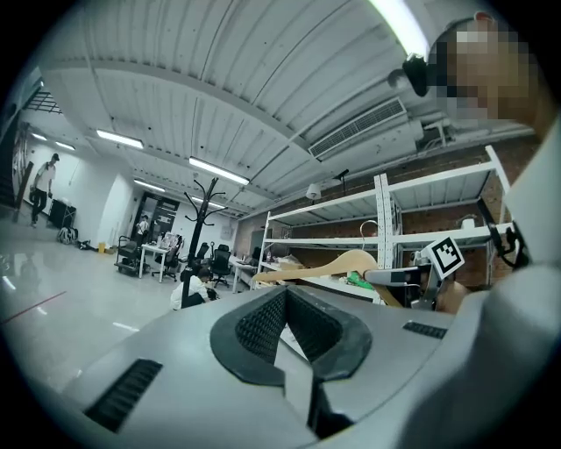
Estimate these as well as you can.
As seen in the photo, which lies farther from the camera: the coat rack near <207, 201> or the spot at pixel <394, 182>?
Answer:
The spot at pixel <394, 182> is deeper.
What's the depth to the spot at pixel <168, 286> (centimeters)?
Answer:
I'd say 227.7 centimeters.
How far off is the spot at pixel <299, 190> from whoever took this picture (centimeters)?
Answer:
I'd say 310.5 centimeters.
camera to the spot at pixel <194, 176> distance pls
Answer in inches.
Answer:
Estimated at 130.6 inches.
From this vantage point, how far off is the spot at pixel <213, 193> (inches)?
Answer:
177.0 inches or so.
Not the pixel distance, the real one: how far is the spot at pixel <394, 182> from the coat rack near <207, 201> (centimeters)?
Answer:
Best guess: 214.0 centimeters.
